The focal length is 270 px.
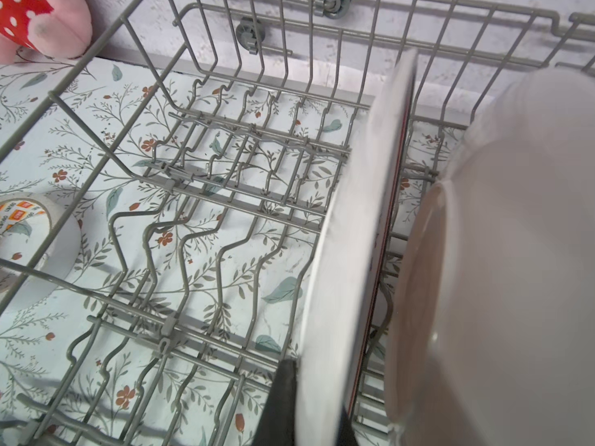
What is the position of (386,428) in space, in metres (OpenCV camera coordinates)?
(0.059, 0.126, 0.178)

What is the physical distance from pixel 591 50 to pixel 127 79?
0.467 meters

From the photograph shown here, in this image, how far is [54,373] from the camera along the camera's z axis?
20.8 cm

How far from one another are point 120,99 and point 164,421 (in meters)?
0.314

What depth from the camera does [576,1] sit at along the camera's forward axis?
0.695 feet

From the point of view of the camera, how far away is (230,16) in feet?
0.954

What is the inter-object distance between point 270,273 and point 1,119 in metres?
0.360

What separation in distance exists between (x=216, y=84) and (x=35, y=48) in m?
0.218

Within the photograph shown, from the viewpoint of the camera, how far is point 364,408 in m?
0.183

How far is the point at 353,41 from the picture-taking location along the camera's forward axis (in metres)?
0.271

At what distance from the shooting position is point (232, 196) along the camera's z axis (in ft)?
0.840

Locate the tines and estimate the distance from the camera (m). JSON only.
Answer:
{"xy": [188, 245], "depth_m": 0.240}

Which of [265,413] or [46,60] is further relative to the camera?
[46,60]

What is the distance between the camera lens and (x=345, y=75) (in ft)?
0.969

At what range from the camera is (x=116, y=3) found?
1.128 feet

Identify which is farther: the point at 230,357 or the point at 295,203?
the point at 295,203

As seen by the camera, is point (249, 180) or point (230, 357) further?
point (249, 180)

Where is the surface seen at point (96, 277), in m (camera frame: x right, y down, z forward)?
(-0.170, 0.043, 0.235)
